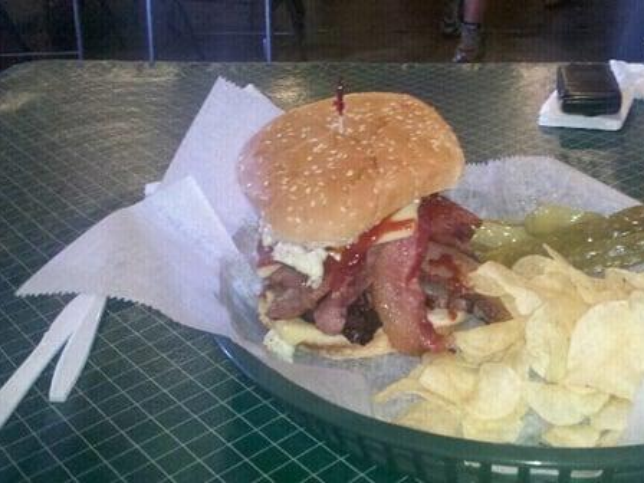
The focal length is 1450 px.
[request] Is the width of the sandwich at (x=361, y=227) above 3 inches? Write 1 for yes and 0 for no.
[reply] 1
[request] How far is the kaiser roll bun at (x=345, y=164) to the parchment paper at (x=219, y=276) (inches)? Just the number.
[reply] 3.2
[request] Okay, and how long is the kaiser roll bun at (x=345, y=164) (inches)? Just the number.
[reply] 4.1
[request] What distance is the parchment paper at (x=219, y=276) from the camera at (inches)? Just the number.
[reply] 27.0
